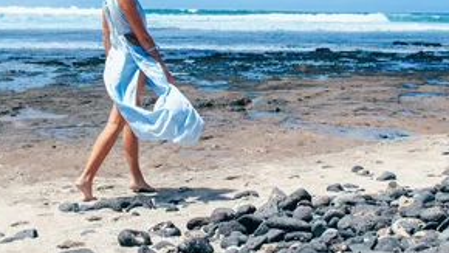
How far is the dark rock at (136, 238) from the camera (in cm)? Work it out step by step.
Endpoints: (116, 238), (151, 238)
Real size ≈ 21.6 cm
Size in pixels = 151 - 116 = 35 px
Focal length ≈ 620 px
Depth = focal length × real size / size in pixels = 620 × 21.6 / 35 = 382.6 cm
